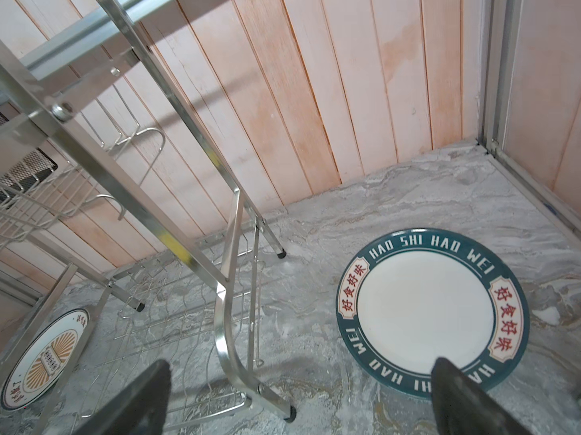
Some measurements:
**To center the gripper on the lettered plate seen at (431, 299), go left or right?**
right

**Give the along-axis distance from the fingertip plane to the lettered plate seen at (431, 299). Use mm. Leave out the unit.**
186

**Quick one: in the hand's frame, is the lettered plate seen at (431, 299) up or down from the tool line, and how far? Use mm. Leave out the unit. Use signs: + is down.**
138

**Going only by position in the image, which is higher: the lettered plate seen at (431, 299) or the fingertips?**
the lettered plate seen at (431, 299)

